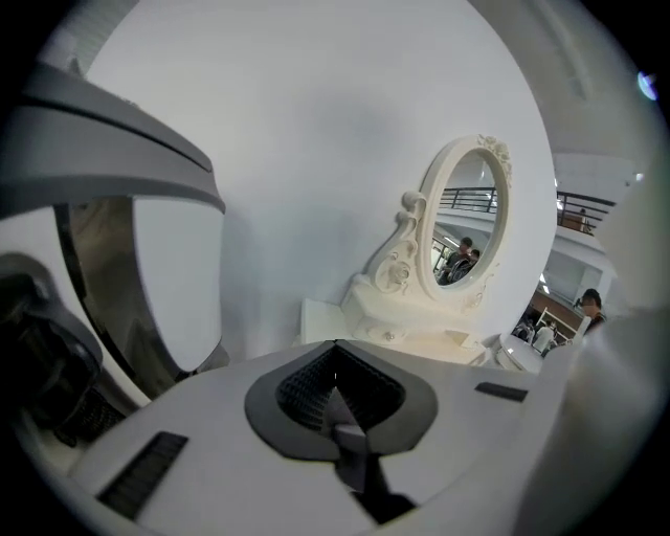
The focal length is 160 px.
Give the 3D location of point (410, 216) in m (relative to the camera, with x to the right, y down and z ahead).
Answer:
(0.215, -0.142, 0.407)

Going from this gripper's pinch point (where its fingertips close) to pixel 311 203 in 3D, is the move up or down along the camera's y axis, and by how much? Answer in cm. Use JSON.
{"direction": "up", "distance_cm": 21.9}

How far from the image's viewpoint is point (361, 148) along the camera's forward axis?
35.9 centimetres

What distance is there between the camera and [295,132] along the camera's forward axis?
31.9 cm

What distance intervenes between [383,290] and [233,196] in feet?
1.670

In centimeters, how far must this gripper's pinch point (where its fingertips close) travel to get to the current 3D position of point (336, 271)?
37.0

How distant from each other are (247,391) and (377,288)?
45.6 cm

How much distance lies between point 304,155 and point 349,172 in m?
0.124

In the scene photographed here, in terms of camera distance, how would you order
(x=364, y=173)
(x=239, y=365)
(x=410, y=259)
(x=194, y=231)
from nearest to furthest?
(x=239, y=365) → (x=194, y=231) → (x=364, y=173) → (x=410, y=259)

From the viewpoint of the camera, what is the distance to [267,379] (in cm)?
6.0

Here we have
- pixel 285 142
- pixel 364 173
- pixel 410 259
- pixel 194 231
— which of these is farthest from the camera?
pixel 410 259

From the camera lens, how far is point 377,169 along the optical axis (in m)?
0.389

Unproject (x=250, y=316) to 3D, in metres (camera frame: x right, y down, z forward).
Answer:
(-0.281, 0.170, 0.483)

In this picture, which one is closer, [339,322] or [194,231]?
[194,231]

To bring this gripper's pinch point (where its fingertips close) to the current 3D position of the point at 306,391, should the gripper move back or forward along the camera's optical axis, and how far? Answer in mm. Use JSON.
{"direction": "back", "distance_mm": 37}

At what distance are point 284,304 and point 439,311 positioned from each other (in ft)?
2.016

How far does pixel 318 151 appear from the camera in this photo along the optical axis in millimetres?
348

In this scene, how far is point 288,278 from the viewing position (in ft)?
1.510

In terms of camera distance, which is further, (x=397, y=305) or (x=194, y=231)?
(x=397, y=305)

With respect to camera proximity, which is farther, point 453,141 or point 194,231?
point 453,141

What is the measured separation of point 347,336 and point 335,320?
63mm

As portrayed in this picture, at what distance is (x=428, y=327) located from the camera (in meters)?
0.428

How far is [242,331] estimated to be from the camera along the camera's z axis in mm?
499

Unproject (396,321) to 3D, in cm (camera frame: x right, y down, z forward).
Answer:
(16.1, 14.4, 38.0)

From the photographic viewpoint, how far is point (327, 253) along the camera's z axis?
0.453 meters

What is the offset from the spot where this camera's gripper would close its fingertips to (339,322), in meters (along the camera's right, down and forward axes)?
(0.008, 0.109, 0.328)

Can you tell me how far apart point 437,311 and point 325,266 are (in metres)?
0.505
